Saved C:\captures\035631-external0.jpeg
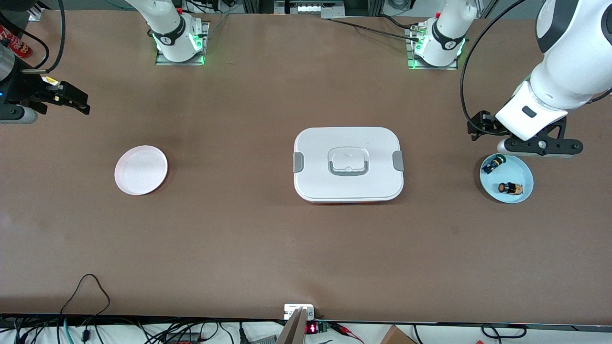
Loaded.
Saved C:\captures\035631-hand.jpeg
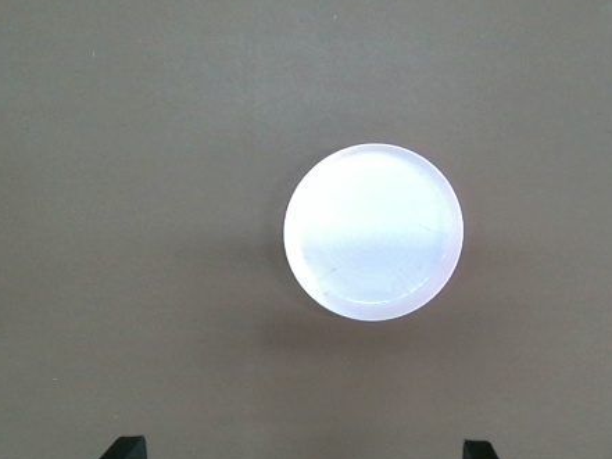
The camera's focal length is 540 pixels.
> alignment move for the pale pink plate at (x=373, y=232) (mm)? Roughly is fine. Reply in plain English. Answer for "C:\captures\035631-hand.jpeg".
That's 45 millimeters to the right and 39 millimeters up.
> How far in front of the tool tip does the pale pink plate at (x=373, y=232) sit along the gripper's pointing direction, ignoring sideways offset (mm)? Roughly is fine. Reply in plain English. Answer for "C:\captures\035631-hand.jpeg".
That'd be 409 millimeters.
